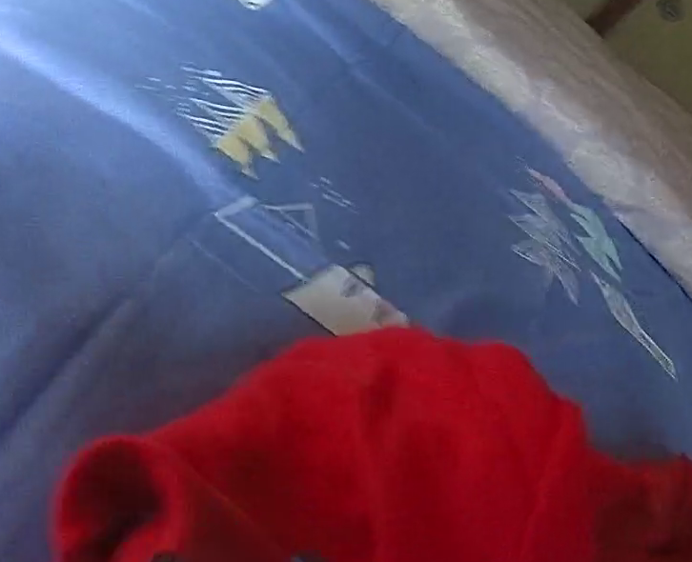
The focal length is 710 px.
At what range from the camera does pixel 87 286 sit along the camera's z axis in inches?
11.95

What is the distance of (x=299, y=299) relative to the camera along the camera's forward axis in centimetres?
39.4

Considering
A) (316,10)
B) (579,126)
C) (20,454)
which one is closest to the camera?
(20,454)

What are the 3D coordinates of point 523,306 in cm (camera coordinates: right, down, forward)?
(14.7, 1.8, 57.7)

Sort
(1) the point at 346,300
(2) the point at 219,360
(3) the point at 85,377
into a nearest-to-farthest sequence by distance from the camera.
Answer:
(3) the point at 85,377
(2) the point at 219,360
(1) the point at 346,300

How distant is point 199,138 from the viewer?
440 millimetres

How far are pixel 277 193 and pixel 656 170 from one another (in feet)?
2.48

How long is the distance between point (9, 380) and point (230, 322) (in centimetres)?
12.4

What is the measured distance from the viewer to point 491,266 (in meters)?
0.59

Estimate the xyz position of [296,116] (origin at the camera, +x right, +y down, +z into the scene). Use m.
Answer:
(-0.036, -0.130, 0.549)

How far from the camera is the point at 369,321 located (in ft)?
1.39

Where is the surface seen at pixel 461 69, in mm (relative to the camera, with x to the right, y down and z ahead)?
(157, -283, 910)

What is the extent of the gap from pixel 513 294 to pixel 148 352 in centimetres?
35.7

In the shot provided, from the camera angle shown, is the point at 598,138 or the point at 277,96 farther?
the point at 598,138

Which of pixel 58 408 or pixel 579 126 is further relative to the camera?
pixel 579 126

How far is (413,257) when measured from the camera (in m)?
0.51

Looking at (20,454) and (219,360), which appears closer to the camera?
(20,454)

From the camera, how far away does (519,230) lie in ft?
2.24

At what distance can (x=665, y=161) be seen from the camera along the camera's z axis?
1083 mm

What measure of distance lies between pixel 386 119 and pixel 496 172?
159mm

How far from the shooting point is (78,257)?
311 mm

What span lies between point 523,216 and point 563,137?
27.8 cm

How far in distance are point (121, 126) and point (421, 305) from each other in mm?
223
